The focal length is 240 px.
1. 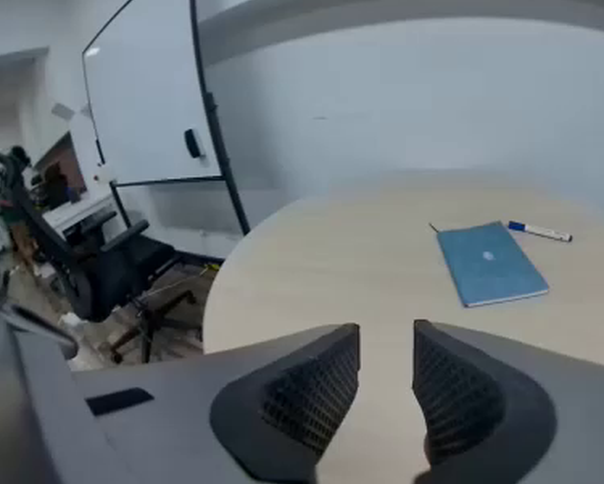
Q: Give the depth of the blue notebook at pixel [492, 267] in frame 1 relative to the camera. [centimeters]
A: Depth: 38.4 cm.
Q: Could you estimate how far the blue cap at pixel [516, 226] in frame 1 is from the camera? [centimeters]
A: Roughly 44.5 cm from the viewpoint.
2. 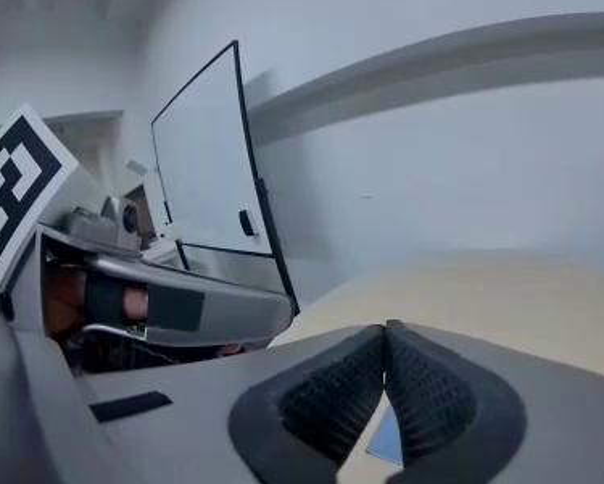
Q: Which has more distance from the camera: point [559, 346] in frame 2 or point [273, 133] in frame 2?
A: Farther: point [273, 133] in frame 2
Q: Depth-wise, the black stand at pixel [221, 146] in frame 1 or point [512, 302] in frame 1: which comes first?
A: That would be point [512, 302] in frame 1.
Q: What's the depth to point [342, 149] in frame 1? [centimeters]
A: I'd estimate 107.0 cm.
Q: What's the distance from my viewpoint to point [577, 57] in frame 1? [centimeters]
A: Estimated at 36.3 cm.
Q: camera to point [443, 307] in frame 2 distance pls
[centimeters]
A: 60.2 cm or so.
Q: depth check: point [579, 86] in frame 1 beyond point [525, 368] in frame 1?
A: yes
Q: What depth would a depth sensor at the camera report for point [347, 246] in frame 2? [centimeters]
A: That's 126.8 cm.
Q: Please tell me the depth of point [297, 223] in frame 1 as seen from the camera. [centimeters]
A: About 75.0 cm.
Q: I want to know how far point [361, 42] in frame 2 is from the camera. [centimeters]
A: Its depth is about 69.7 cm.
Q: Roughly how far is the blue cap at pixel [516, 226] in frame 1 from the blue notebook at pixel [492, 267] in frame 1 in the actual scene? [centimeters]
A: About 18.4 cm.
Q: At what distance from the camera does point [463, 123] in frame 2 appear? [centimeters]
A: Maybe 68.9 cm.
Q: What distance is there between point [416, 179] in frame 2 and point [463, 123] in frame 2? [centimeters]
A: Straight line: 30.0 cm.
